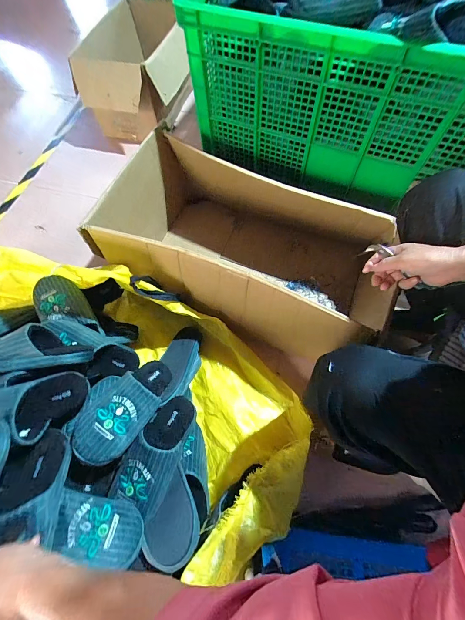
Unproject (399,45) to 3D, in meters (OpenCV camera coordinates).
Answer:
(0.314, -0.498, 0.521)

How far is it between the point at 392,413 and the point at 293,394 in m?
0.38

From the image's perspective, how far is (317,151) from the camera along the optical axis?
0.77 m

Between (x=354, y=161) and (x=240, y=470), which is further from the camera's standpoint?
(x=354, y=161)

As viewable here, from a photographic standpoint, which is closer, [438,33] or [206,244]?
[438,33]

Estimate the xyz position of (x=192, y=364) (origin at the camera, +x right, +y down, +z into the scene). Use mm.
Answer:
(-108, 146, 748)

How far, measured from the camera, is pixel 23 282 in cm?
75.3

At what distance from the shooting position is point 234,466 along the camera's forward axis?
662 millimetres

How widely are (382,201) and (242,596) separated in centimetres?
87.0

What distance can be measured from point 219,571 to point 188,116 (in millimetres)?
1499

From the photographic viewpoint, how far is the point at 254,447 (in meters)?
0.68

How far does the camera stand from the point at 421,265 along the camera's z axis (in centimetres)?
43.7

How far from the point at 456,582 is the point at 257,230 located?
90.8cm

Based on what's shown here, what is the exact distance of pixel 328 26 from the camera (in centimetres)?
54.0

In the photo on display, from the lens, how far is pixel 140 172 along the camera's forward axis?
0.80m

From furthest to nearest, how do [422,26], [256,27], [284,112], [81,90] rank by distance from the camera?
[81,90] → [284,112] → [256,27] → [422,26]

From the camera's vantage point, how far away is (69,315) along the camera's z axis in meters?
0.70

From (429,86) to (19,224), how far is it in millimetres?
1281

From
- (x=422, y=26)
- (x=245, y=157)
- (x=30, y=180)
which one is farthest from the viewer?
(x=30, y=180)

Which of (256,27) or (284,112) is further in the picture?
(284,112)

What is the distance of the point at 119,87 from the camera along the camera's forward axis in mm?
962

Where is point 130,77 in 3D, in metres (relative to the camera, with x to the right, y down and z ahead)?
(-0.340, -0.779, 0.927)

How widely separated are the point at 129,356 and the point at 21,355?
24.1 centimetres
